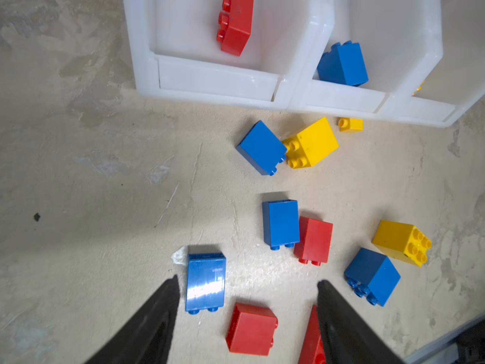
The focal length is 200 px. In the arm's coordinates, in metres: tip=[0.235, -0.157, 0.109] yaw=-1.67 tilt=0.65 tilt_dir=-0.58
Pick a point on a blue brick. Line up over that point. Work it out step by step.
Blue brick: pixel (372, 277)
Where the gripper would land: (210, 246)
Gap right in the picture ≈ 0.162 m
Gap up in the picture ≈ -0.035 m
Picture right, in the arm's axes = (cos(yaw), sin(yaw)) = (cos(-1.67), sin(-1.67)) = (-0.099, -0.995)
Picture up, in the arm's axes = (-sin(yaw), cos(yaw)) = (0.995, -0.099)
Move = gap right × picture right + gap up × picture up = 0.162 × (-0.099, -0.995) + (-0.035) × (0.995, -0.099) = (-0.051, -0.158) m
Target = tip + move = (0.235, -0.157) + (-0.051, -0.158) = (0.184, -0.315) m
Distance to move = √((-0.051)² + (-0.158)²) = 0.166 m
Lined up already (within 0.02 m)? 0.166 ≥ 0.02, so no
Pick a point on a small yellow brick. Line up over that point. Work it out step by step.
Small yellow brick: pixel (350, 125)
Where the gripper would land: (210, 246)
Gap right in the picture ≈ 0.151 m
Gap up in the picture ≈ 0.117 m
Picture right, in the arm's axes = (cos(yaw), sin(yaw)) = (cos(-1.67), sin(-1.67)) = (-0.099, -0.995)
Picture up, in the arm's axes = (-sin(yaw), cos(yaw)) = (0.995, -0.099)
Move = gap right × picture right + gap up × picture up = 0.151 × (-0.099, -0.995) + 0.117 × (0.995, -0.099) = (0.101, -0.162) m
Target = tip + move = (0.235, -0.157) + (0.101, -0.162) = (0.336, -0.319) m
Distance to move = √(0.101² + (-0.162)²) = 0.191 m
Lined up already (within 0.02 m)? 0.191 ≥ 0.02, so no
